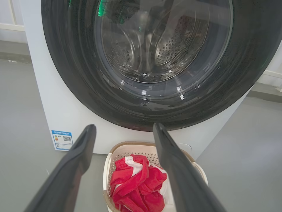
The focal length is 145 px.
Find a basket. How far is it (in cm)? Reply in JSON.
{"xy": [123, 147], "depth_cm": 52.4}
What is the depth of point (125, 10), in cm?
34.9
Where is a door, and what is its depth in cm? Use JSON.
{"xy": [164, 112], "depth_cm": 44.2}
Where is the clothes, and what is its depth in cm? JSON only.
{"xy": [135, 182], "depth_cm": 40.1}
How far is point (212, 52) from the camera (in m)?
0.369
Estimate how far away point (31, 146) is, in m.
0.597
